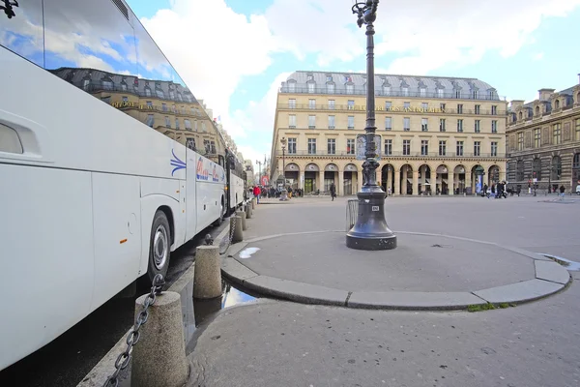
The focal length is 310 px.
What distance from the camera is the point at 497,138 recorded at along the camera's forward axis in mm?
62062

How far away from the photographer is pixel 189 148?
23.6ft

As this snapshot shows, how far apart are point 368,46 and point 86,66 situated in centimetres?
601

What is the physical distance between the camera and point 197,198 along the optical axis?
7613 mm

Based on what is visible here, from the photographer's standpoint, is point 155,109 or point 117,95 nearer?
point 117,95

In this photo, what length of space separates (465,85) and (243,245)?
7262 cm

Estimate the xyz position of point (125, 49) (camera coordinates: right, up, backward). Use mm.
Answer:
(-2135, 1860, -4070)

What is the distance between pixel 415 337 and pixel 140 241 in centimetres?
338

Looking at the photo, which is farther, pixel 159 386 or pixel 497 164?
pixel 497 164

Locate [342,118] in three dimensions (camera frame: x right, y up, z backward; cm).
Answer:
(972, 1382, -5794)

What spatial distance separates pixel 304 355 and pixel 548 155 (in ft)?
246

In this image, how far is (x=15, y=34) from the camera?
2.24 m

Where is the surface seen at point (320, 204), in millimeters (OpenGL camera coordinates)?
(2662, -972, -27469)

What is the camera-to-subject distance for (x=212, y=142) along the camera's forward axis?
10.5 m

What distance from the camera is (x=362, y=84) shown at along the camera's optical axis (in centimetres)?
6069

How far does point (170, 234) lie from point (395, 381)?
14.3 feet

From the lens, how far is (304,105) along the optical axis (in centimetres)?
5750

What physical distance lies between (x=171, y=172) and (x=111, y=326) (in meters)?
2.70

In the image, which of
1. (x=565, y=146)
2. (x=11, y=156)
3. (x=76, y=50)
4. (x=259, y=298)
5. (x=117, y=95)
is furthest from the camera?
(x=565, y=146)

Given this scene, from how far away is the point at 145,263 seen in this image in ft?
13.7

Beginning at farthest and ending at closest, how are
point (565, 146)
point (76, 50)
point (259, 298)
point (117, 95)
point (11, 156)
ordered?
point (565, 146) → point (259, 298) → point (117, 95) → point (76, 50) → point (11, 156)

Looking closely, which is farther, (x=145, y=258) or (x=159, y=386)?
(x=145, y=258)

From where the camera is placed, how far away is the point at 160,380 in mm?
2297
